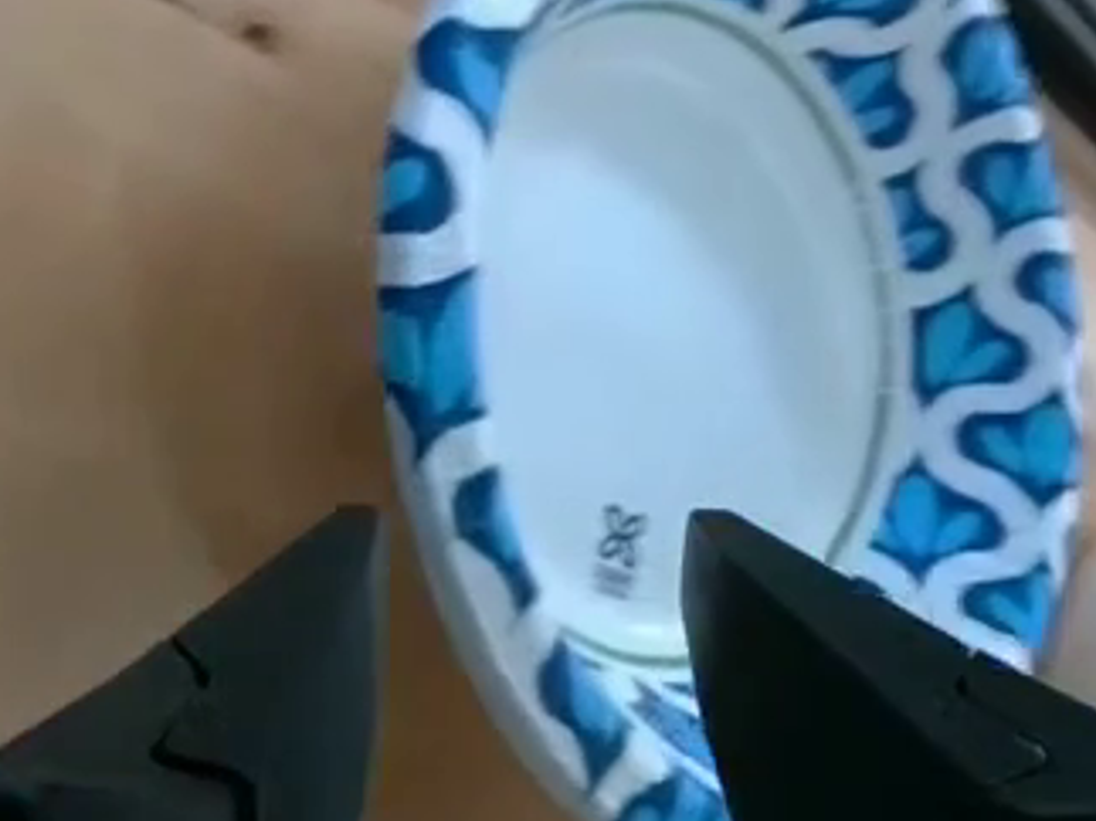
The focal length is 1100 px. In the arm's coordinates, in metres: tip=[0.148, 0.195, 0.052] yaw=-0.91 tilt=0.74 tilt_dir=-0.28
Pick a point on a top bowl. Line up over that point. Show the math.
Top bowl: pixel (727, 300)
Spot straight below the gripper: (229, 521)
Gap right in the image ≈ 0.115 m
Gap up in the image ≈ 0.042 m
Image right, in the arm's axes = (cos(yaw), sin(yaw)) = (cos(-0.91), sin(-0.91)) = (0.614, -0.790)
Image up, in the arm's axes = (-sin(yaw), cos(yaw)) = (0.790, 0.614)
Move = gap right × image right + gap up × image up = 0.115 × (0.614, -0.790) + 0.042 × (0.790, 0.614) = (0.104, -0.065) m
New position = tip + move = (0.148, 0.195) + (0.104, -0.065) = (0.252, 0.130) m
Distance to move = √(0.104² + (-0.065)²) = 0.123 m
Lined up already (within 0.02 m)? 0.123 ≥ 0.02, so no
